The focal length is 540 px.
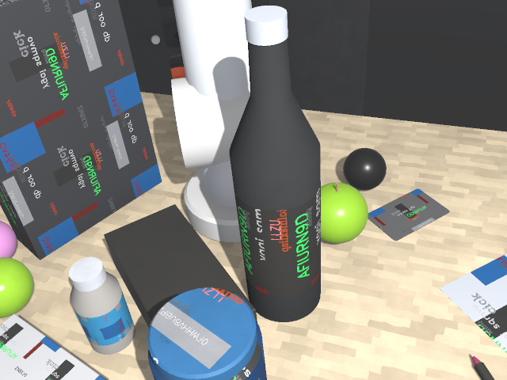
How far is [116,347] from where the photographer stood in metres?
0.524

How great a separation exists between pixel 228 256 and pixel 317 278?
0.128 meters

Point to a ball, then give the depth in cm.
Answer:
(364, 169), 64.9 cm

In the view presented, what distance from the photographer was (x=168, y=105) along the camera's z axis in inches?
34.98

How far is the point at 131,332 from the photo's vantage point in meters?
0.534

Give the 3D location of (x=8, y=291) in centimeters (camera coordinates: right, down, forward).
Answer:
(-24.6, 10.2, 54.2)

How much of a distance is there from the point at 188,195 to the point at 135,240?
0.099 meters

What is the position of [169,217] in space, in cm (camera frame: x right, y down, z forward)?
(-9.4, 3.0, 60.0)

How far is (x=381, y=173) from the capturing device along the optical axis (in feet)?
2.151

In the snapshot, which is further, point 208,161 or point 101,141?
point 101,141

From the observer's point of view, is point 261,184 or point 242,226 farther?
point 242,226

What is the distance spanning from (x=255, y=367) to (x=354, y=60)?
1.408 metres

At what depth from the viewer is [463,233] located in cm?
61.3

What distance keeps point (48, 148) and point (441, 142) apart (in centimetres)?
51.0

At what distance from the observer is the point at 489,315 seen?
1.726 feet

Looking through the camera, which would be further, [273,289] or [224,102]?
[224,102]

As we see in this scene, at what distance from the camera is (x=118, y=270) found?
23.68 inches

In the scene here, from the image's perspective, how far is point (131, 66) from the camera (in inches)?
24.40
